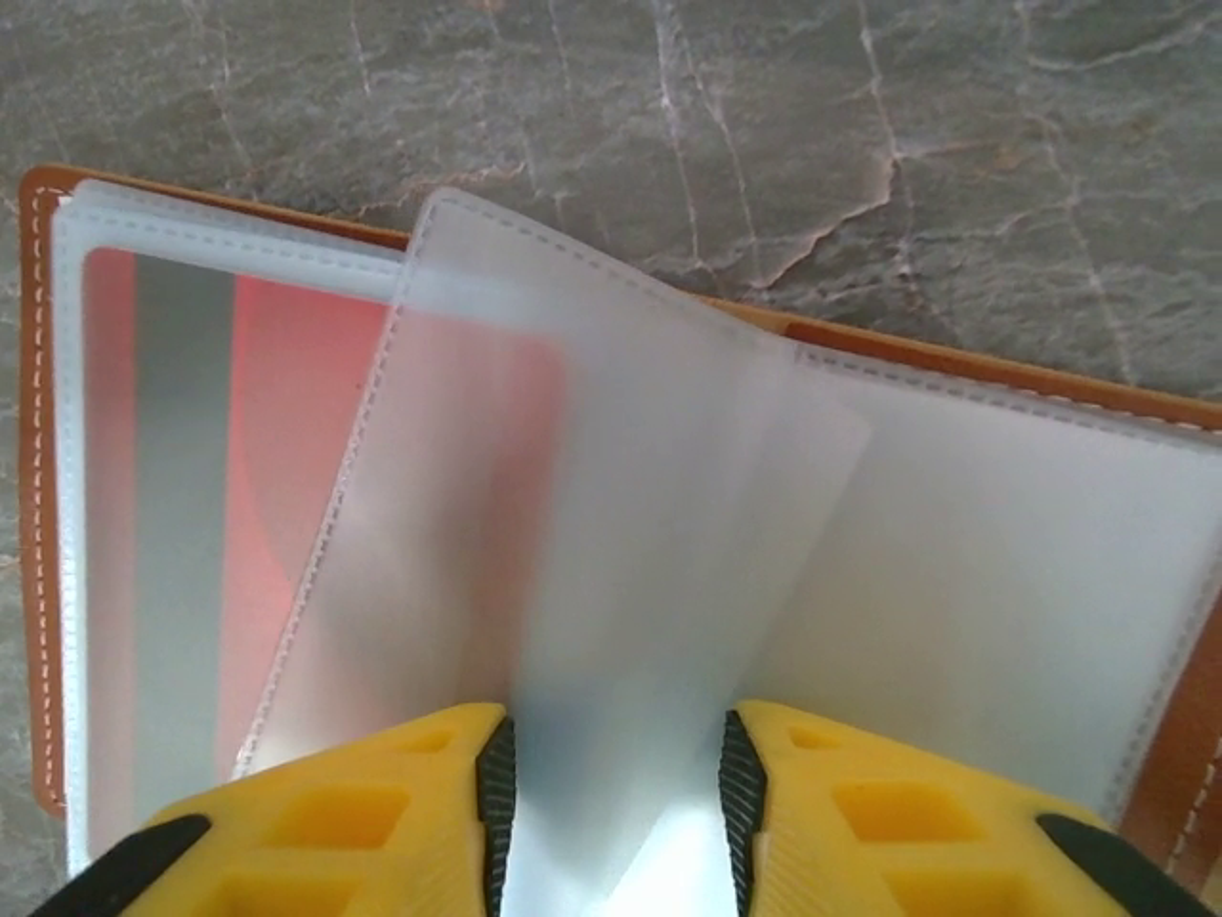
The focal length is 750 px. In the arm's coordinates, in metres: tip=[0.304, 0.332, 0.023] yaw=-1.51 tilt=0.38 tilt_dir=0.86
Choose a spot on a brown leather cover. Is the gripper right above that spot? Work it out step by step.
Brown leather cover: at (1173, 820)
Going straight down, the gripper lands at: (621, 733)
Offset right in the picture ≈ 0.064 m
Offset up in the picture ≈ -0.006 m
Picture right, in the arm's axes = (cos(yaw), sin(yaw)) = (cos(-1.51), sin(-1.51)) = (0.061, -0.998)
Picture up, in the arm's axes = (-sin(yaw), cos(yaw)) = (0.998, 0.061)
Move = offset right * picture right + offset up * picture up = 0.064 * (0.061, -0.998) + (-0.006) * (0.998, 0.061) = (-0.002, -0.064) m
Target = tip + move = (0.304, 0.332) + (-0.002, -0.064) = (0.302, 0.268) m
Length of the move = sqrt((-0.002)^2 + (-0.064)^2) = 0.064 m
Lined up (within 0.02 m)? 0.064 >= 0.02, so no
